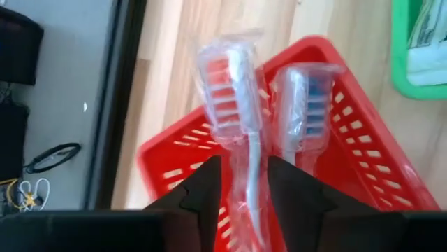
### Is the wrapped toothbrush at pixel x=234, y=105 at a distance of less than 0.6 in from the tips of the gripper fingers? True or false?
False.

